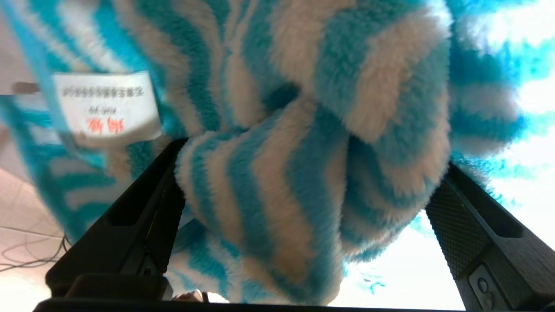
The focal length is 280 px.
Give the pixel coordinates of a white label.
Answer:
(106, 106)

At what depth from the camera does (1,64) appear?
0.134 metres

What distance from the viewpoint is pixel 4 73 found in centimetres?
13.6

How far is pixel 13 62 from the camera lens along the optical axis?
5.23 inches
